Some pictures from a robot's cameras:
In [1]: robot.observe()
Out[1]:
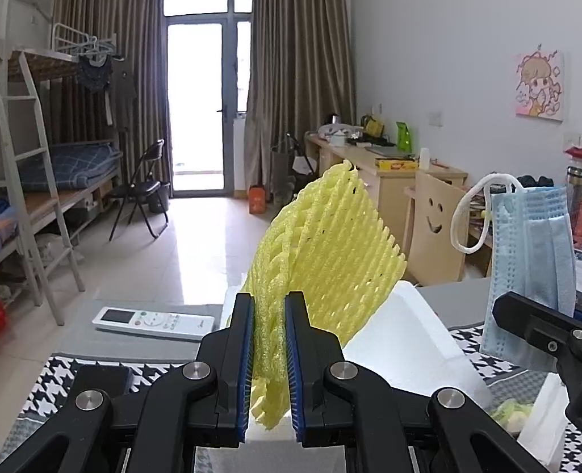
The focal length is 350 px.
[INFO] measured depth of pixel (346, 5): 3.19 metres
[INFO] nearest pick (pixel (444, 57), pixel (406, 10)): pixel (444, 57)
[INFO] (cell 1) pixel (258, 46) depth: 3.20 metres
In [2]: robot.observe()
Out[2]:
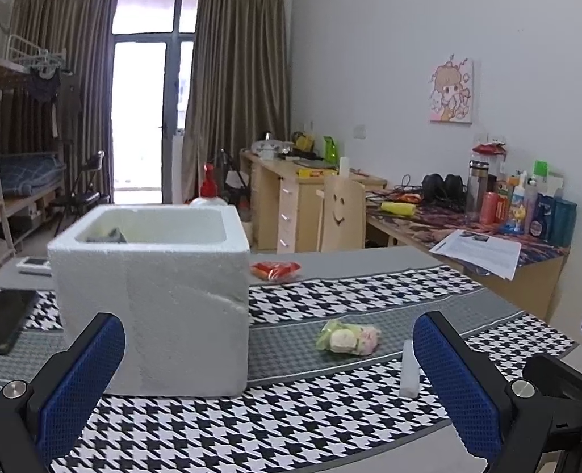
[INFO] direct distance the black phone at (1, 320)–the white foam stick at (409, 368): 0.53 metres
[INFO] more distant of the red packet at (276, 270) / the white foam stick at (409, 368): the red packet
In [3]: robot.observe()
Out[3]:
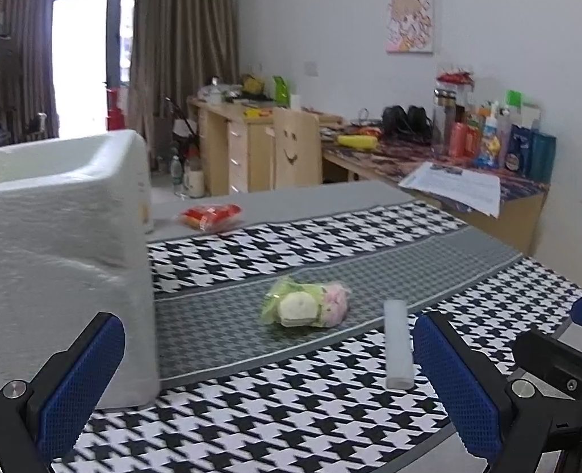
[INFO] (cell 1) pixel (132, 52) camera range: 2.97 metres
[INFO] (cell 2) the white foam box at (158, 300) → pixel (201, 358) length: 0.07 metres
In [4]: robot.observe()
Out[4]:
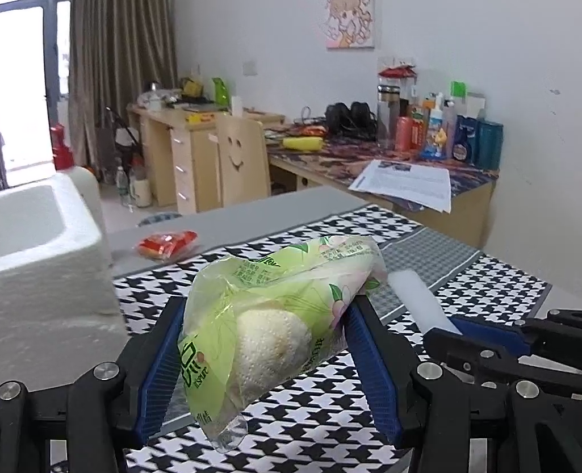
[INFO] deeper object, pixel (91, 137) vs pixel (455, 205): pixel (91, 137)
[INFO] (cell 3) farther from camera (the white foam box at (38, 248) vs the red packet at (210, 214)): the red packet
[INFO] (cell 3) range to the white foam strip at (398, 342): 0.28 metres
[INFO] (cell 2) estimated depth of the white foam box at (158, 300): 0.28 metres
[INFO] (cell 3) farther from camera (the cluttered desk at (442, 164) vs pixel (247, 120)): pixel (247, 120)
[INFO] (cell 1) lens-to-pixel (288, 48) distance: 3.24 metres
